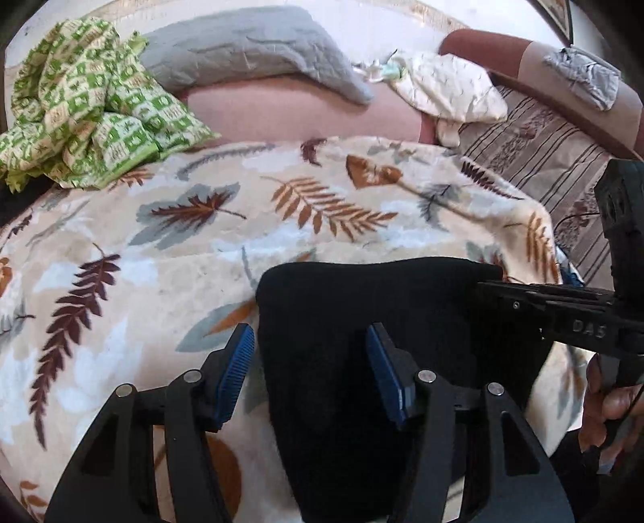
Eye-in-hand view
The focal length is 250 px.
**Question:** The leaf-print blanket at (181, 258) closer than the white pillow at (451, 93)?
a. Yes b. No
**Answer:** a

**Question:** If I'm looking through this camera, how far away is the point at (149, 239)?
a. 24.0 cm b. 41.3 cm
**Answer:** a

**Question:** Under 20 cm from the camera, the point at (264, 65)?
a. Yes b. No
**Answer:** b

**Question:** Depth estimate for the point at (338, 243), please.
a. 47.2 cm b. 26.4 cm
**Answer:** b

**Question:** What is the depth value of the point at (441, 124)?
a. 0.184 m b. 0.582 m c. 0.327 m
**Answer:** b

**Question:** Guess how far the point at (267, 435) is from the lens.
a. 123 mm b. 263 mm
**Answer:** a

